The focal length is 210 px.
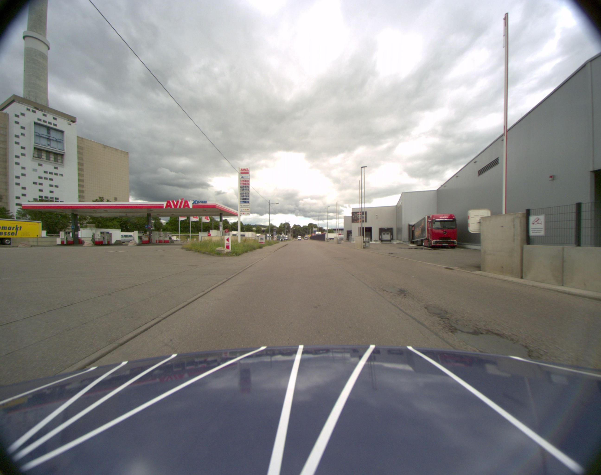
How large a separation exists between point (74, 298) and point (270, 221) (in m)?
33.7

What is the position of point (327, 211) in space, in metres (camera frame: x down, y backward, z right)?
(-7.69, -57.03, 7.09)

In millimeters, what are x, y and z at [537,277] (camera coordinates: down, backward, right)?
(1104, -6123, 6839)

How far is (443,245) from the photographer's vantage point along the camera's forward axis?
22864 mm

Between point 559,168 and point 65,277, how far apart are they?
2469 centimetres

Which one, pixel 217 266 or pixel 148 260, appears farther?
pixel 148 260

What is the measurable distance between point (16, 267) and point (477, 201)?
115 feet

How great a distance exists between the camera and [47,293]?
19.8 ft

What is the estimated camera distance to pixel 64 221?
7759 centimetres

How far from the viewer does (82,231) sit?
34.9 meters

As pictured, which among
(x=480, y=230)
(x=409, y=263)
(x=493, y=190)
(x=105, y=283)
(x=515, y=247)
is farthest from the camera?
(x=493, y=190)

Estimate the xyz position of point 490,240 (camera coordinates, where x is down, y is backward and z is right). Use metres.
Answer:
(0.04, -7.65, 6.84)

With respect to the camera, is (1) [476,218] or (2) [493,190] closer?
(1) [476,218]

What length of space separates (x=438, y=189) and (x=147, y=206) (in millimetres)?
44491

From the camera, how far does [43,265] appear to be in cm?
1181

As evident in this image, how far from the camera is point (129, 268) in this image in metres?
10.6

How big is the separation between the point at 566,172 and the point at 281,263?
1624 centimetres

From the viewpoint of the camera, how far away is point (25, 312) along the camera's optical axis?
4544mm

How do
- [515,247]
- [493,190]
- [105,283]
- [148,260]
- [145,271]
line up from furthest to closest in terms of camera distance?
[493,190] > [148,260] > [145,271] > [105,283] > [515,247]

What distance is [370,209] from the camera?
190 ft

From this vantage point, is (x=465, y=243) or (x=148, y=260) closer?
(x=148, y=260)

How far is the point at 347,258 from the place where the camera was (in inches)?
568

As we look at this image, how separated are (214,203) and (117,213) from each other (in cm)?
1726
